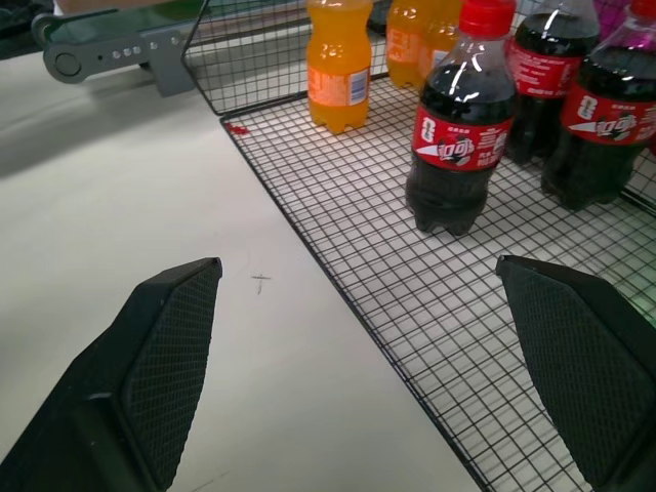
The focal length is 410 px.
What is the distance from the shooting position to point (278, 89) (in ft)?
1.581

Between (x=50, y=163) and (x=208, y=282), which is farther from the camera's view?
(x=50, y=163)

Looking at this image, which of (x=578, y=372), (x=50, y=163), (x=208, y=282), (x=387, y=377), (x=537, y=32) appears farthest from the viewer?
(x=50, y=163)

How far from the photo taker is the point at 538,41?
0.296 metres

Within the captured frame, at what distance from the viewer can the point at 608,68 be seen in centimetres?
25.4

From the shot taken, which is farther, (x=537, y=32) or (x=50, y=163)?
(x=50, y=163)

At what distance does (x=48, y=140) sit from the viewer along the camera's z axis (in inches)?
16.27

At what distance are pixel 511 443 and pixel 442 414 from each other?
0.036 metres

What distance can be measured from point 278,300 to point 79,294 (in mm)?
138

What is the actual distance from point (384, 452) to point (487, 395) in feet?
0.220

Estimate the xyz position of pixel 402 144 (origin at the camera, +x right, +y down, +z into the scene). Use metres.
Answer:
(0.077, -0.100, 0.399)

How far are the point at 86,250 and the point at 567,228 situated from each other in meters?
0.370

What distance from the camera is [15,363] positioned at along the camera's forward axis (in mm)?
240

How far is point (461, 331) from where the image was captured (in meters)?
0.253

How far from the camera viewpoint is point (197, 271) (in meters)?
0.088

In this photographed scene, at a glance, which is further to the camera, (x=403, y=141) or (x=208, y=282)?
(x=403, y=141)

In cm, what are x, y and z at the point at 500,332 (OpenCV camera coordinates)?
(11.0, 5.4, 25.1)

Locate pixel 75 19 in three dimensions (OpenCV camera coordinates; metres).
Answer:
(-0.282, -0.256, 0.452)

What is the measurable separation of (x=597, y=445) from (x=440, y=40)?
0.394m

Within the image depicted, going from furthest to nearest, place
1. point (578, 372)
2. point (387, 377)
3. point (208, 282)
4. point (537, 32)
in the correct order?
point (537, 32), point (387, 377), point (208, 282), point (578, 372)

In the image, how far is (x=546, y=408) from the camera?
8.1 centimetres

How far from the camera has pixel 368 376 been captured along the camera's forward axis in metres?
0.233

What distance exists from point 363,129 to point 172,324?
0.379 meters
